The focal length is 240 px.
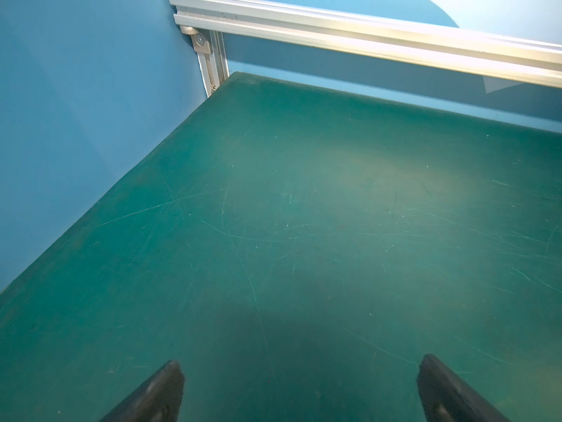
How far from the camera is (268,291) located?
17.4cm

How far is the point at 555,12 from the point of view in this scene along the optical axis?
23.7 centimetres

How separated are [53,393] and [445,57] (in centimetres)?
43.5

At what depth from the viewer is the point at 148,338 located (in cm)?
15.8

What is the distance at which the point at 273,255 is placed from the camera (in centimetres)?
19.2

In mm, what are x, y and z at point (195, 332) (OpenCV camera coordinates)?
(-57, 76, 158)

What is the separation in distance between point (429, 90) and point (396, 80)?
0.160 ft

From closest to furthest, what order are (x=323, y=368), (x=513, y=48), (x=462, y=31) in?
1. (x=323, y=368)
2. (x=513, y=48)
3. (x=462, y=31)

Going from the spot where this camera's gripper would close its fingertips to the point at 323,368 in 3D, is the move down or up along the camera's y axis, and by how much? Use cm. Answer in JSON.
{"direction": "down", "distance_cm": 3.6}

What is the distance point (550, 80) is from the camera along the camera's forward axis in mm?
241

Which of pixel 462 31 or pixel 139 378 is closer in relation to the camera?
pixel 139 378

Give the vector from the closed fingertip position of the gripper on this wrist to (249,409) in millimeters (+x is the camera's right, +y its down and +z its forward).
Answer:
(-24, 50, 41)

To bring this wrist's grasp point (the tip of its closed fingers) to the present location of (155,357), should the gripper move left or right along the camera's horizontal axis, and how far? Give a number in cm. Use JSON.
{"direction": "left", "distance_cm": 8.5}

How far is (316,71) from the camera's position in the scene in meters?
0.364

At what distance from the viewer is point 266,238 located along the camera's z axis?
20.3 cm

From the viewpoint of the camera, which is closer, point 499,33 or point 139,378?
point 139,378

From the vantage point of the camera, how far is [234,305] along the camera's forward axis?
16.8 cm

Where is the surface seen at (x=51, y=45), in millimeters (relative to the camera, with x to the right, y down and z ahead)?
(-199, -135, 234)

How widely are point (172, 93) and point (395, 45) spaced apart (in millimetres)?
295

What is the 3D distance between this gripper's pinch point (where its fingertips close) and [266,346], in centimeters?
6.8

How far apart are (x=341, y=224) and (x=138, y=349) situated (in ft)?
0.562

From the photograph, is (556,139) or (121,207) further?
(556,139)

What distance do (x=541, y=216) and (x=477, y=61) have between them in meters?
0.174

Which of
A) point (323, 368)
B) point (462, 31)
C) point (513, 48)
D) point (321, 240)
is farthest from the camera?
point (462, 31)

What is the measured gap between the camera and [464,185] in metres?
0.237

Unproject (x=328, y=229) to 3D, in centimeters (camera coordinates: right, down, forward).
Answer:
(4.3, 1.6, 20.7)

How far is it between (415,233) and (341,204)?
0.070m
